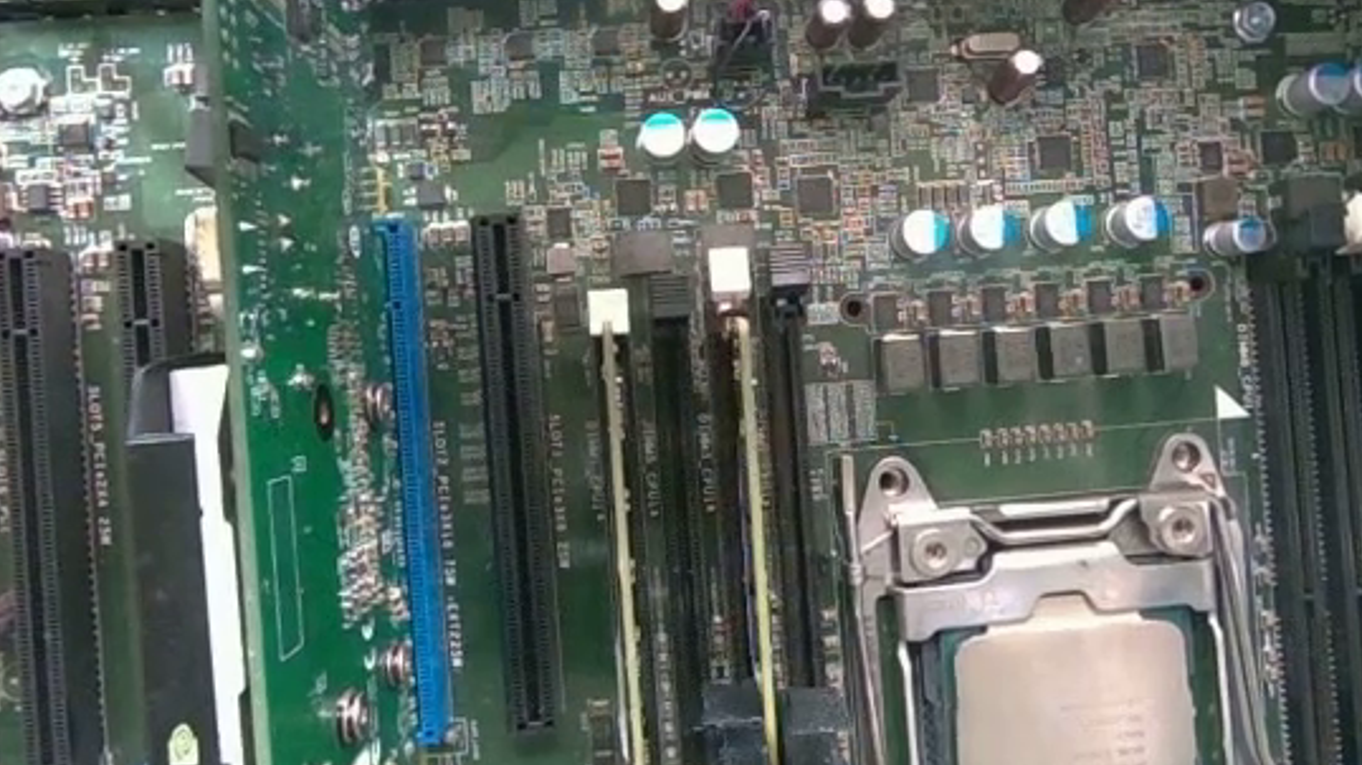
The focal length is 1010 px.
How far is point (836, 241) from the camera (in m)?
0.186
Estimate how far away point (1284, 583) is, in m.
0.188
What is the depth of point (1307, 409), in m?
0.188
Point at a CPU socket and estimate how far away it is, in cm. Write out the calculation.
Pixel: (1069, 702)
Edges: (858, 680), (1255, 653)
Size in the image = sqrt((1255 - 858)^2 + (680 - 653)^2) = 398 px
Physical size ≈ 7.5 cm
Depth = focal length * physical size / size in the image = 1010 * 7.5 / 398 = 19.0 cm
